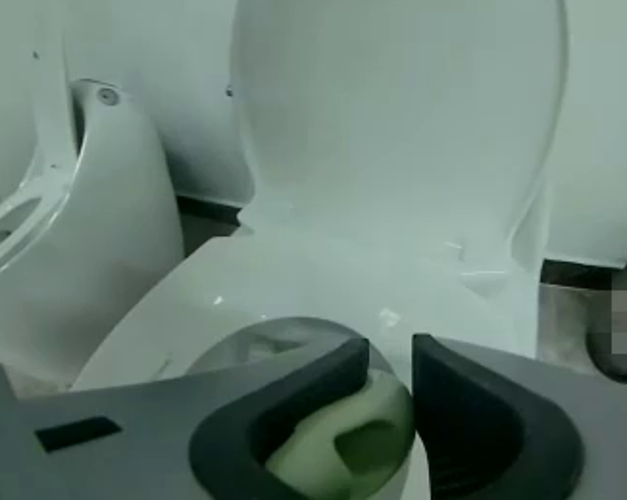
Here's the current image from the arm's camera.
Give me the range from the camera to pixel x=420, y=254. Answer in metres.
0.292 m.
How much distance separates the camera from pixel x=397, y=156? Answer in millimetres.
Close to 275 mm.
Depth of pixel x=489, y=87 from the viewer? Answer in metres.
It's roughly 0.192 m from the lens.
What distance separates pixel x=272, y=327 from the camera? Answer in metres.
Looks like 0.297 m.
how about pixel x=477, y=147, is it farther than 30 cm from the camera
no
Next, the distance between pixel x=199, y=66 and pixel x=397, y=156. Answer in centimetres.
I get 71.5 cm.
